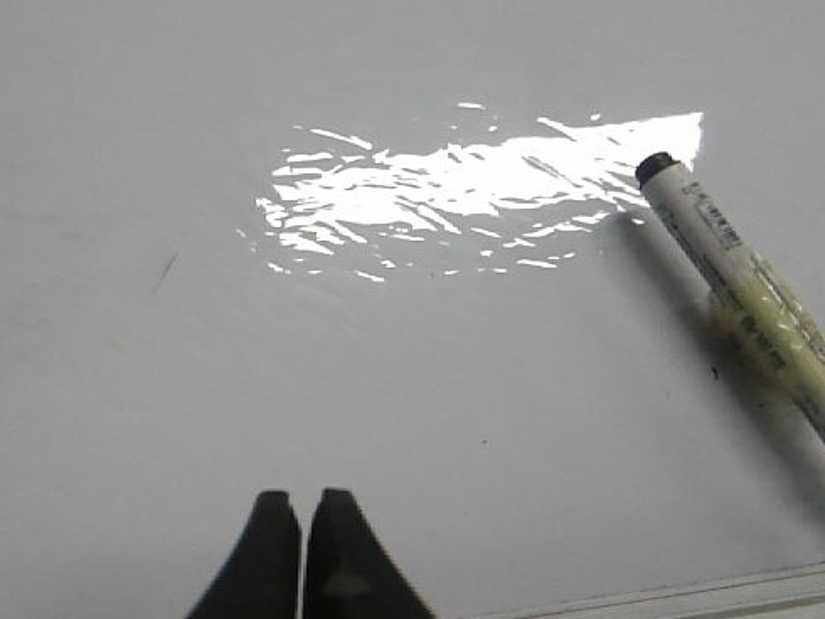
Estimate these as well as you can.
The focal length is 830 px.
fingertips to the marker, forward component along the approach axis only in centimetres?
approx. 14.5 centimetres
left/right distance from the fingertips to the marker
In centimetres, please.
14.1 centimetres right
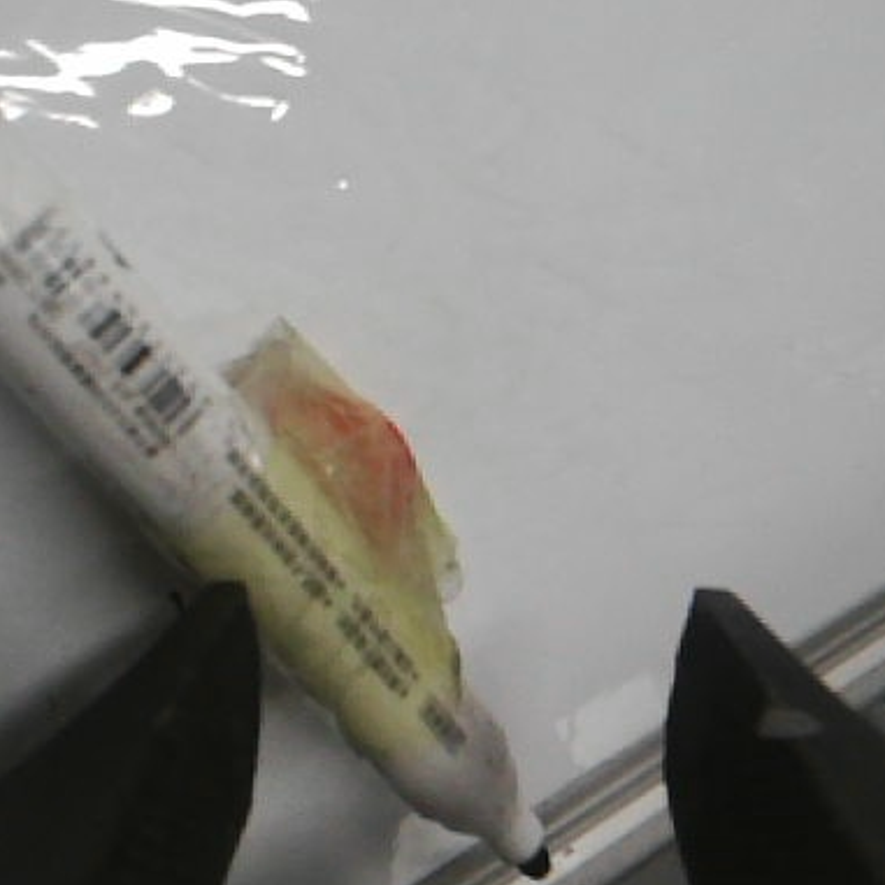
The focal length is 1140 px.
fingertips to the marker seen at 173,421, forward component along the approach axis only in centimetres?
approx. 0.6 centimetres
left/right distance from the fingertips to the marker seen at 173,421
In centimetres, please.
2.9 centimetres left
